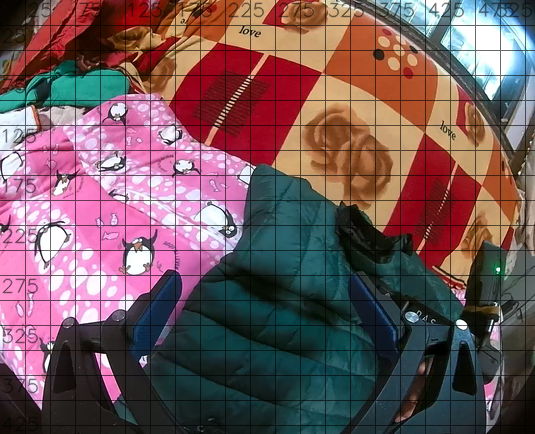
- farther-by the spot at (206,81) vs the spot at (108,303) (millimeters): 240
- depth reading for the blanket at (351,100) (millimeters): 340
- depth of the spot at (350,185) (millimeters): 371
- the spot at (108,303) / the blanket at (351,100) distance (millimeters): 488
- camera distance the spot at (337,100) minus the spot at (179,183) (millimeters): 90
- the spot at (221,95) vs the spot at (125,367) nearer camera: spot at (125,367)
